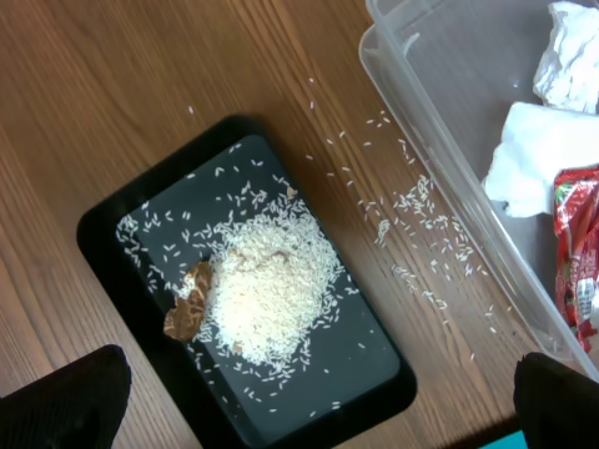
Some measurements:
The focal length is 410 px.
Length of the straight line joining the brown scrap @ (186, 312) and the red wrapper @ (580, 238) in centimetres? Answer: 31.8
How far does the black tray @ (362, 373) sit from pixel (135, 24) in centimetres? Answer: 37.0
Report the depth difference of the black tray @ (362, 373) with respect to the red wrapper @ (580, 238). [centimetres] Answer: 7.3
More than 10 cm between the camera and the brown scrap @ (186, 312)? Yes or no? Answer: yes
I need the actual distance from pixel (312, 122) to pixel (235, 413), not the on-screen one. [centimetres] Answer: 27.4
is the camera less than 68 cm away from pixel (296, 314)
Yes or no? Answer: yes
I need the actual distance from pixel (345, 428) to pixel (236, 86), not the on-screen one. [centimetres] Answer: 31.3
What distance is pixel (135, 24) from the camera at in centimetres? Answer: 36.8
